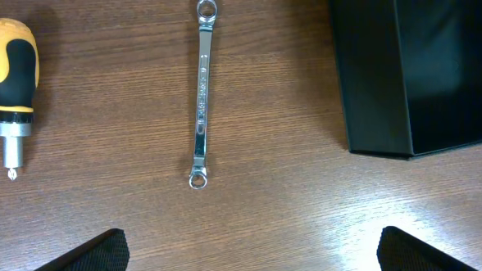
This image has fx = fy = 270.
> In pixel coordinates where y counts downward from the top row, which of the silver wrench at pixel column 200, row 177 or the yellow-black screwdriver at pixel column 14, row 49 has the larger y value?
the silver wrench
> After swapping the silver wrench at pixel column 200, row 177 with the yellow-black screwdriver at pixel column 14, row 49, is the yellow-black screwdriver at pixel column 14, row 49 on the left or right side of the silver wrench at pixel column 200, row 177, as seen by the camera?
right
> Sorting the silver wrench at pixel column 200, row 177 and the yellow-black screwdriver at pixel column 14, row 49 by pixel x in ascending order, which comes first, the yellow-black screwdriver at pixel column 14, row 49 or the silver wrench at pixel column 200, row 177?
the yellow-black screwdriver
> If each object's y is its pixel distance from the top edge of the image, which is nearer zero, the silver wrench at pixel column 200, row 177 or the yellow-black screwdriver at pixel column 14, row 49?
the yellow-black screwdriver
> Suppose a robot drags the box at pixel column 426, row 50 a little to the left. Relative to the image, is that toward the centre or away from the centre?
toward the centre
